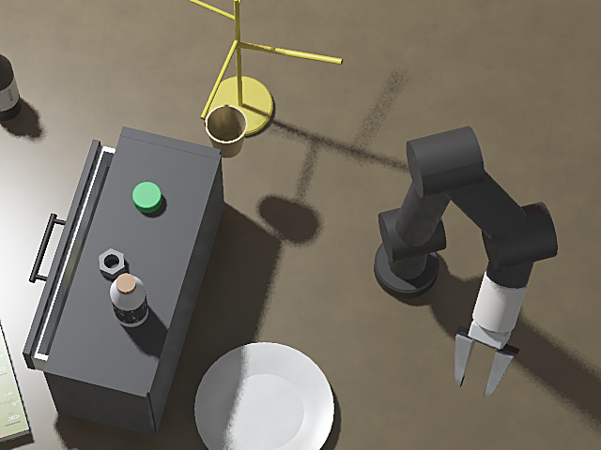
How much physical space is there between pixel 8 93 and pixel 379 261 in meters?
0.695

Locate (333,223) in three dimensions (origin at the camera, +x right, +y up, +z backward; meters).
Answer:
(0.057, 0.002, -3.384)

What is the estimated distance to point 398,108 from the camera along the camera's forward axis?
3.469 meters

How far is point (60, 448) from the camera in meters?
3.225

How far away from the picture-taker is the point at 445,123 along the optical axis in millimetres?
3459

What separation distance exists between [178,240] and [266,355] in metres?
0.272

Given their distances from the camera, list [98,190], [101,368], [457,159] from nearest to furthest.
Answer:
[457,159]
[101,368]
[98,190]

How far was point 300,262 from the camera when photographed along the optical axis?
3356 mm

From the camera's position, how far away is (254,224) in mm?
3381

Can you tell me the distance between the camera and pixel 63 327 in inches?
121.30

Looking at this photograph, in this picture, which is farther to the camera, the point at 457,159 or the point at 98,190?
the point at 98,190

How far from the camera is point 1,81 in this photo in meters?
3.322

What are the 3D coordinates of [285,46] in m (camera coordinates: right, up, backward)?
(-0.028, 0.318, -3.514)

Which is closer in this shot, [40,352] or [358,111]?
[40,352]

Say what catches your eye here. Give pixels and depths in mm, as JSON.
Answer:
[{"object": "plate", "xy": [264, 400], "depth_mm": 3256}, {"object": "cylinder", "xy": [146, 197], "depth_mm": 3144}]

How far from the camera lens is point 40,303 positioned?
3.117 m

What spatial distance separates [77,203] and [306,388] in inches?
19.10

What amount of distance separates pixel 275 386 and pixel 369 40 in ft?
2.197
